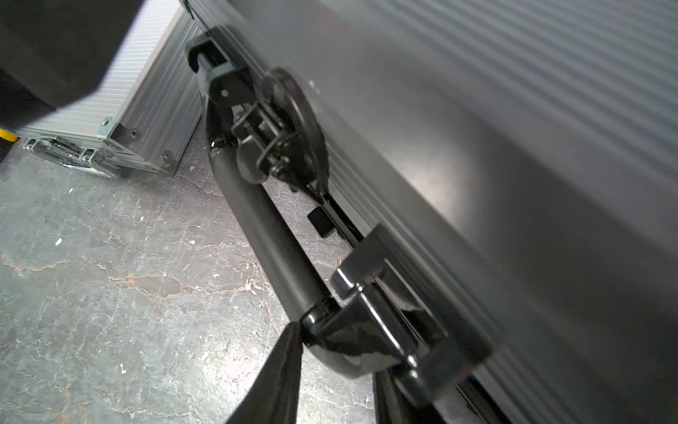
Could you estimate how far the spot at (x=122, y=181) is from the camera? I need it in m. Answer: I'd say 0.267 m.
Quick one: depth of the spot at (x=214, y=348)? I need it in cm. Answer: I'd say 18.0 cm.
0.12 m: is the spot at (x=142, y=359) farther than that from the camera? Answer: yes
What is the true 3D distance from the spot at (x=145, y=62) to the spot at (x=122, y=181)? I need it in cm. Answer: My estimate is 12.5 cm.
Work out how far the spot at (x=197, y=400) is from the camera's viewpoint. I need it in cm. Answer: Estimated at 17.0 cm.
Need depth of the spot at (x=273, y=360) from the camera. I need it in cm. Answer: The depth is 7.3 cm.
